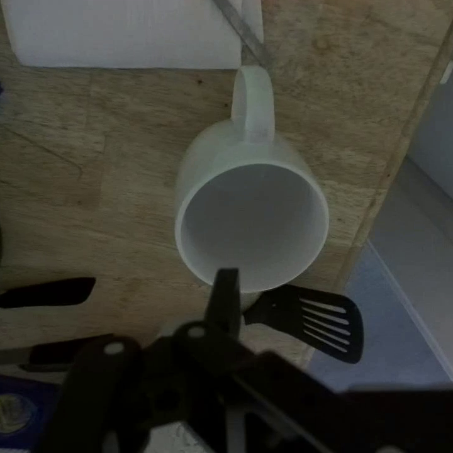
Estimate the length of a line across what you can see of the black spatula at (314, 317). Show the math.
Actual size ≈ 10.5 cm
Endpoints: (259, 296), (363, 336)
Size in pixels = √((363 − 259)² + (336 − 296)²) = 111 px
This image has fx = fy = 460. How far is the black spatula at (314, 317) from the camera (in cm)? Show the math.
Distance = focal length × actual size / size in pixels = 460 × 10.5 / 111 = 43.5 cm
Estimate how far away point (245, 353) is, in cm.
10.4
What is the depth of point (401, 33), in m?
0.34
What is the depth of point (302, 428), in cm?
7.8
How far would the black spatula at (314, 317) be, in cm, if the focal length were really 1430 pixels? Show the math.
Distance = focal length × actual size / size in pixels = 1430 × 10.5 / 111 = 135.3 cm
